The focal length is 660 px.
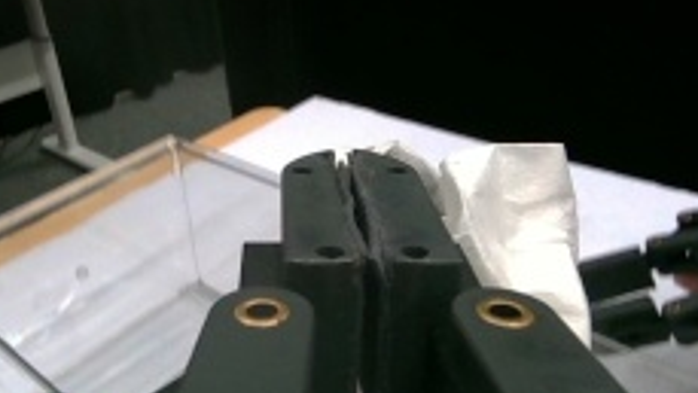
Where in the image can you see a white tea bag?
[516, 208]

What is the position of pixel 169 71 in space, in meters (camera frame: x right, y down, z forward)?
(-0.679, -0.470, 2.419)

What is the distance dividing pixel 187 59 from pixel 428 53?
1.30m

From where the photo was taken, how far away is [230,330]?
2.70 inches

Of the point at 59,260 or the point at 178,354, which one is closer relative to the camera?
the point at 59,260

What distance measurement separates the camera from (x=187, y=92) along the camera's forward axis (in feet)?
7.86

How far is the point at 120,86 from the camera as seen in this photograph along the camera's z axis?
2278 millimetres

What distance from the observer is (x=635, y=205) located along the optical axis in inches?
20.44

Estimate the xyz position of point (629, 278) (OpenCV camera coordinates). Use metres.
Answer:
(0.145, 0.043, 0.364)

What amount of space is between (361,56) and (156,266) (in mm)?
1251

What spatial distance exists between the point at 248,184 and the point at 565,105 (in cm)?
105.5

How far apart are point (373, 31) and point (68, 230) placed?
4.168 ft

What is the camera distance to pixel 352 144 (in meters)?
0.60

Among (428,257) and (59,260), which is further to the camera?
(59,260)

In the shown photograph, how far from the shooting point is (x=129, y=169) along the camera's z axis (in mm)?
357

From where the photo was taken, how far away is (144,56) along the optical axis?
2.31 m

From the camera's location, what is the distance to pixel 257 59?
160.7 cm
